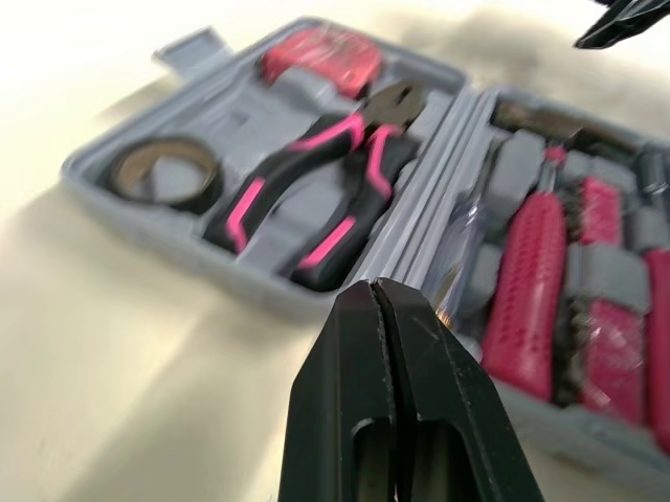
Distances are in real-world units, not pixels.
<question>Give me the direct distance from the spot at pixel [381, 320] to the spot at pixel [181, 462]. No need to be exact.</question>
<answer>0.07 m</answer>
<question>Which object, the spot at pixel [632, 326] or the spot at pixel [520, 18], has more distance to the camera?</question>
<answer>the spot at pixel [520, 18]</answer>
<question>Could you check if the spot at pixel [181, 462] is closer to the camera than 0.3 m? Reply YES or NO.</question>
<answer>YES</answer>
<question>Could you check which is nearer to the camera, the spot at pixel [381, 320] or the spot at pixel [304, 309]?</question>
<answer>the spot at pixel [381, 320]</answer>
